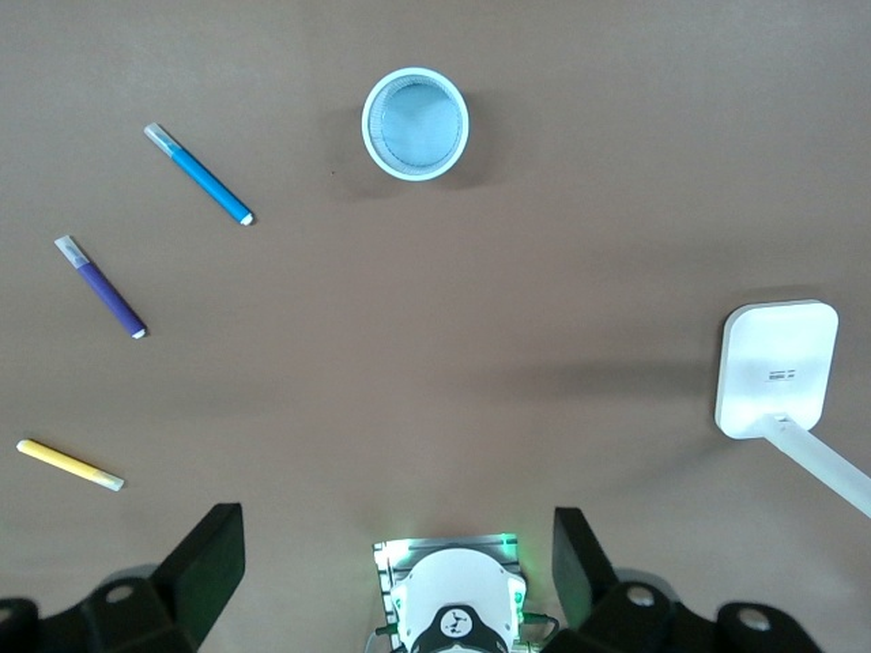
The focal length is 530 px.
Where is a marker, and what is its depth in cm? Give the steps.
Pixel: (200, 176)
Endpoints: (148, 125), (250, 222)
Size in the image = √((250 - 148)² + (222 - 125)²) = 141 px
True size ≈ 13.8 cm
Depth = focal length × true size / size in the image = 530 × 13.8 / 141 = 51.9 cm
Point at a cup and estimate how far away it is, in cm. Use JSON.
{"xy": [415, 125], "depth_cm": 52.9}
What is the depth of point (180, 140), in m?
0.541
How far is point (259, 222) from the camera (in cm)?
56.9
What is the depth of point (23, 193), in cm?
56.2
